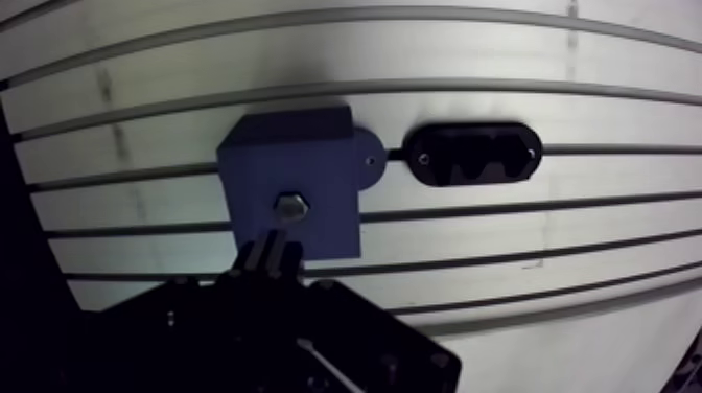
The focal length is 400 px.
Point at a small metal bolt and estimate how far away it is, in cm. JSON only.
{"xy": [290, 208], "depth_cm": 21.9}
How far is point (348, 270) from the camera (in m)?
0.335
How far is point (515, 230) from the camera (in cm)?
31.6
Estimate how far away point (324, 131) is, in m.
0.222
